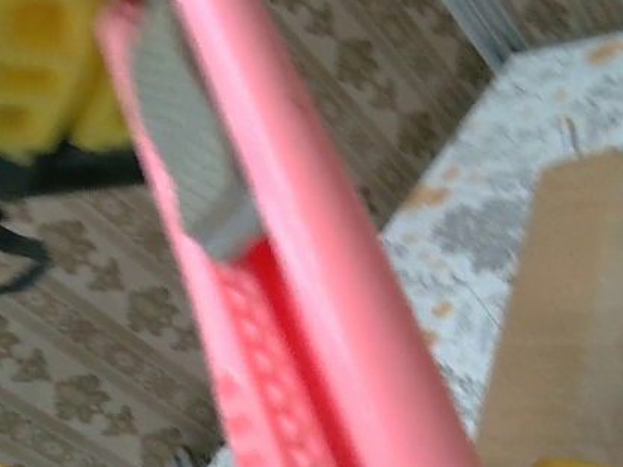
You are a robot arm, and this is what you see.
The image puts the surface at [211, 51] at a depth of 6.7 cm.
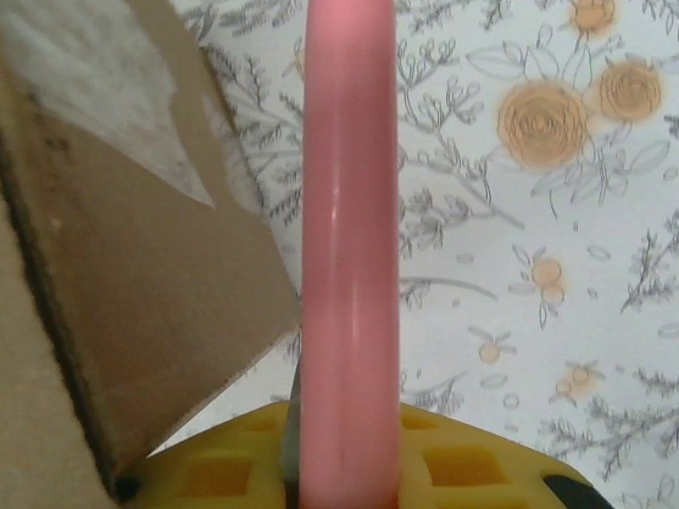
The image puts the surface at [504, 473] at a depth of 6.7 cm.
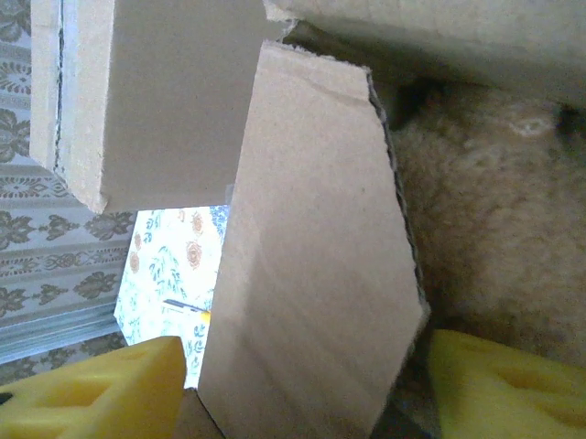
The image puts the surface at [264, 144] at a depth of 8.6 cm.
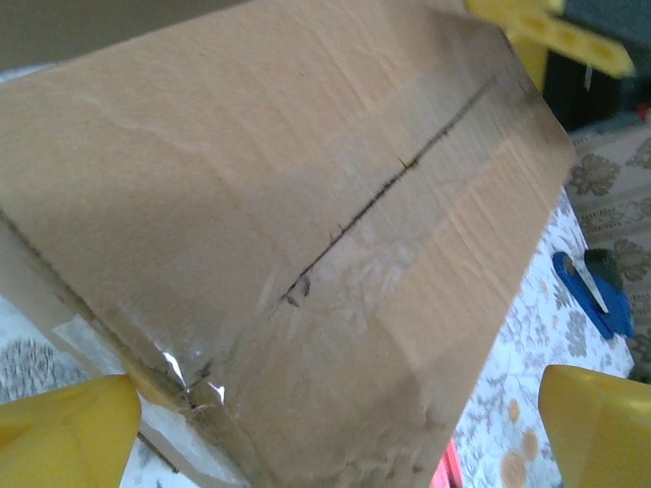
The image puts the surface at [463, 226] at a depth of 14.2 cm.
